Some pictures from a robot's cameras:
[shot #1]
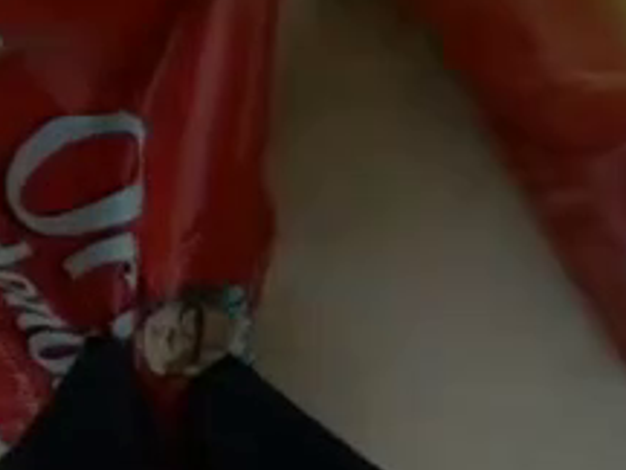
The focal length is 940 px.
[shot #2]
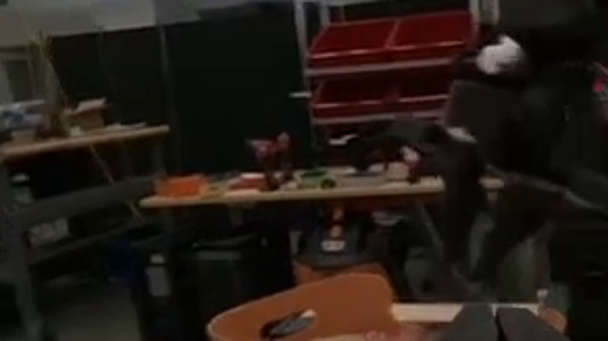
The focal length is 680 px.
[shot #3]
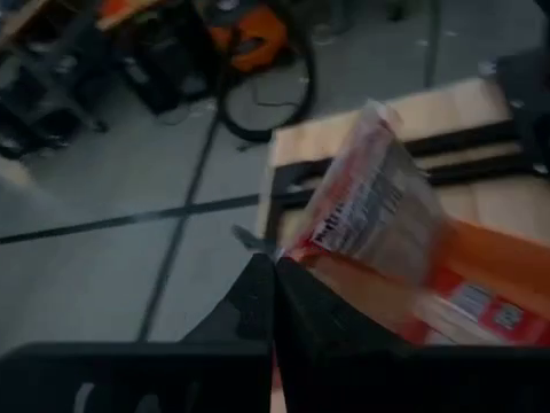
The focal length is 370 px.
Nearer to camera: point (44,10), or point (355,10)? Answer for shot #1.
point (44,10)
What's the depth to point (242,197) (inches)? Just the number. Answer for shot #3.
76.0
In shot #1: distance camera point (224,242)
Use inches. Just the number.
3.9
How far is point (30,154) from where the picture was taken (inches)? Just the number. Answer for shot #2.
140.8
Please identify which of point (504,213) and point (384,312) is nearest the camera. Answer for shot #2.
point (504,213)
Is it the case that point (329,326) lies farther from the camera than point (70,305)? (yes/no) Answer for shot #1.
Yes.
